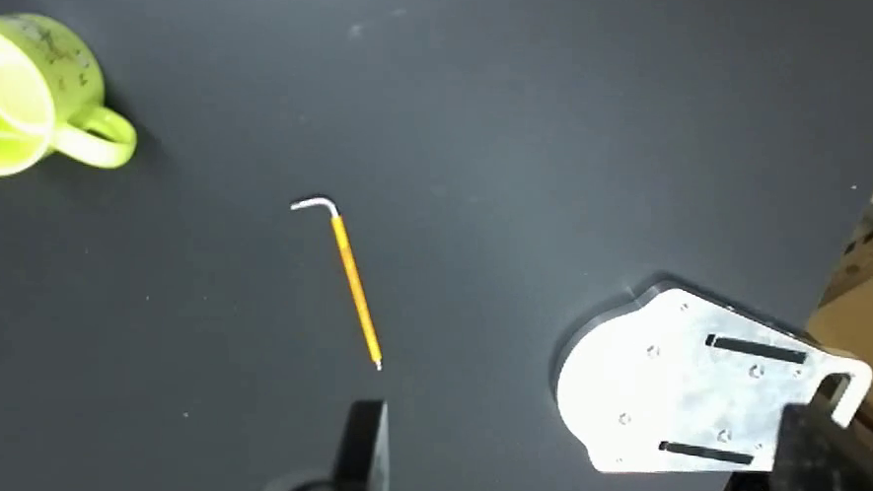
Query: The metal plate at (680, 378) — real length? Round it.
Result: Approx. 29 centimetres.
